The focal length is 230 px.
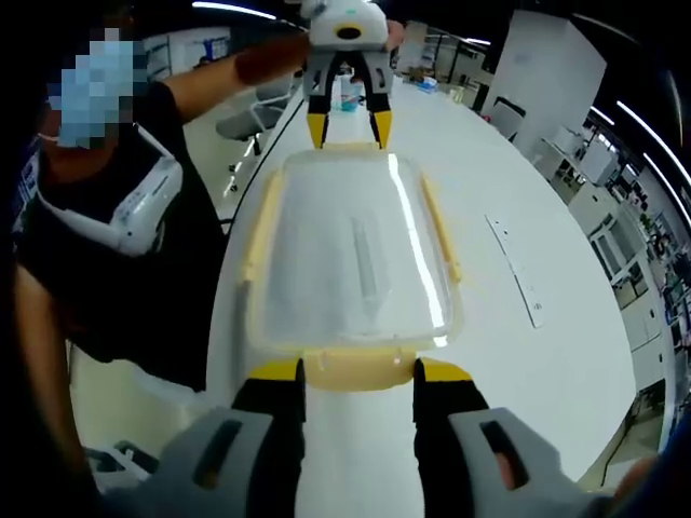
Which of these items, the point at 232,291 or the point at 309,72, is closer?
the point at 309,72

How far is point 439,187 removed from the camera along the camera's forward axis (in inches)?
21.14

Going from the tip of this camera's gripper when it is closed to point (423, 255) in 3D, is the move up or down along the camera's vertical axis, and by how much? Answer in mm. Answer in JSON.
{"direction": "up", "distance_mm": 61}

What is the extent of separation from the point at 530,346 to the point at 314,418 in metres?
0.39

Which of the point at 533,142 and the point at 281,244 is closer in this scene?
the point at 281,244

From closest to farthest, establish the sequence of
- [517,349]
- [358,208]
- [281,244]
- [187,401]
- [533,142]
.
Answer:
1. [281,244]
2. [358,208]
3. [517,349]
4. [187,401]
5. [533,142]

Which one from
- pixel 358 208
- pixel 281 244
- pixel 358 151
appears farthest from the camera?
pixel 358 151

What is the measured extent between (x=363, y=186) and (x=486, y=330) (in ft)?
1.01

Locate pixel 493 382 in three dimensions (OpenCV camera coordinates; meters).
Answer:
(0.217, 0.191, 0.278)

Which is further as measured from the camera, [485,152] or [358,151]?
[485,152]

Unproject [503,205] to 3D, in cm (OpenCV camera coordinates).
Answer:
(41.9, -16.4, 54.3)

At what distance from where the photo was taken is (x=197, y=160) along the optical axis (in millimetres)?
1740

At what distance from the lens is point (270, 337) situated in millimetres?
131

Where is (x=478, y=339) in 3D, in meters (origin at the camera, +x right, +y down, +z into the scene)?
(0.198, 0.125, 0.320)

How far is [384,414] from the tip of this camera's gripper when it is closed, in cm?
18.9

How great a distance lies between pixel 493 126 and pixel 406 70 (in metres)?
4.43

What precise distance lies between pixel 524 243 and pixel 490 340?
0.31 metres

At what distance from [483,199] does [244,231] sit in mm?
589

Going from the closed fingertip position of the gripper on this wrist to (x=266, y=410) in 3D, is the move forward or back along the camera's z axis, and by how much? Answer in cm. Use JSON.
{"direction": "back", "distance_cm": 6.6}

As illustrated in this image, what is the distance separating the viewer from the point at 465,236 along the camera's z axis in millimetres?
446

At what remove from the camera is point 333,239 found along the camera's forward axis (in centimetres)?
18.3

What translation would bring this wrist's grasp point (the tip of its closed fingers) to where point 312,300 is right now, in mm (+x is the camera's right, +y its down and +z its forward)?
(-42, -29, 25)

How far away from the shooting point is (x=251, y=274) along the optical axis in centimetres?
14.2

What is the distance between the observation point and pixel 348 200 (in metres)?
0.20

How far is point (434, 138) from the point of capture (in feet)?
2.39

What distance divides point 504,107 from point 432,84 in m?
0.61

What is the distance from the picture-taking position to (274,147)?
0.57m
